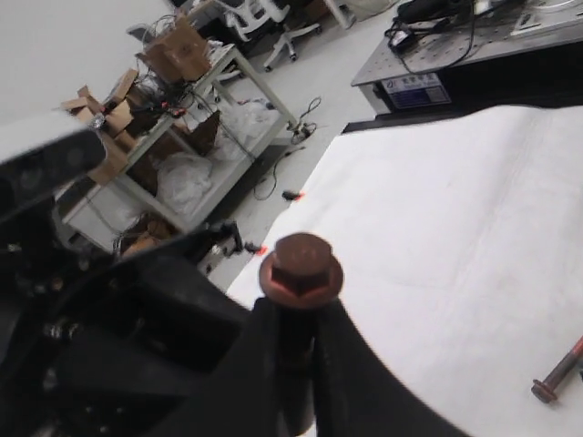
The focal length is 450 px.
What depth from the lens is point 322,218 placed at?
0.75m

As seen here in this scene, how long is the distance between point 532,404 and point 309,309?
1.185 feet

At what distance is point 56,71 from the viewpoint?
11.949ft

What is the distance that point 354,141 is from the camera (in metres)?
0.85

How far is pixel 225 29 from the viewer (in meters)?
4.59

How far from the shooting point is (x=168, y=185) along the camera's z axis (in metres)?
2.58

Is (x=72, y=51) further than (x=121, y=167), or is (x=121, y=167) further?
(x=72, y=51)

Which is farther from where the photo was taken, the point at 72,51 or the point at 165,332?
the point at 72,51

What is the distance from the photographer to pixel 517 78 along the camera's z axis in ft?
2.22

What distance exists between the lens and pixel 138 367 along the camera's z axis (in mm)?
146

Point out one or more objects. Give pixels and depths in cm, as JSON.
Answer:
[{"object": "white cloth", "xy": [473, 210], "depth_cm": 55.8}, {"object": "loose bolt", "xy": [558, 371], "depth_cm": 37.3}]

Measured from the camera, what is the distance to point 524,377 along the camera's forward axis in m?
0.39

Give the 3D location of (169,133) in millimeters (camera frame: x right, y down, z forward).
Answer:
(-755, -398, 2693)

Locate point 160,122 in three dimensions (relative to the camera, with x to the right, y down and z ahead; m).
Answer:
(-0.694, -0.397, 2.310)

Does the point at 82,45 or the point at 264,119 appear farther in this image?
the point at 82,45

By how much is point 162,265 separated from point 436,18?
81.3 centimetres

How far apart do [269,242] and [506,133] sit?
1.368ft

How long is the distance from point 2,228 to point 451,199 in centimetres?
52.0
